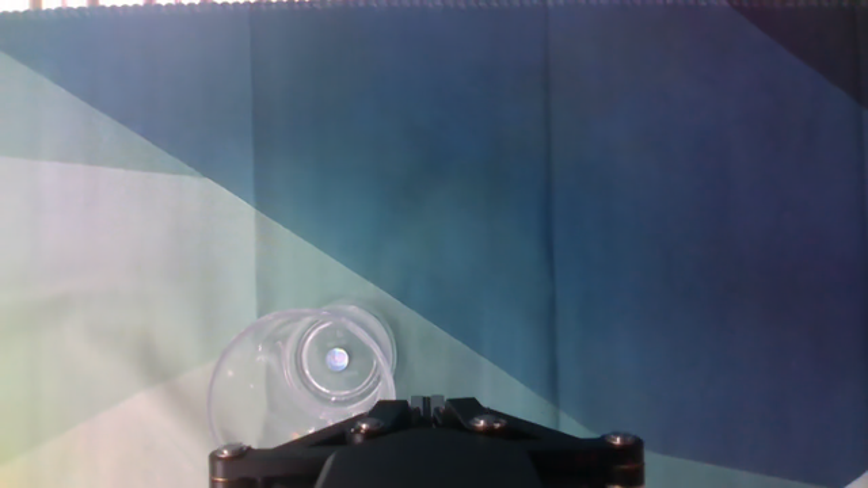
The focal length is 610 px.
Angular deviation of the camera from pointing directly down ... 1 degree
